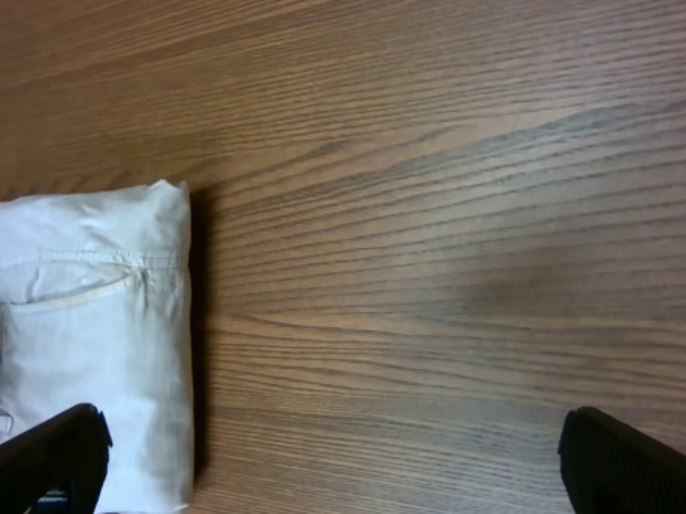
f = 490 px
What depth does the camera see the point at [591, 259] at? 28.2 centimeters
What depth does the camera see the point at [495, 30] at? 29.0 centimeters
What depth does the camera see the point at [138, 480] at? 33.2 centimeters
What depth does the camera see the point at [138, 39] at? 38.1 centimeters
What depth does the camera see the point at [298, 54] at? 33.5 centimeters
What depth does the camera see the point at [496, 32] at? 29.0 centimeters
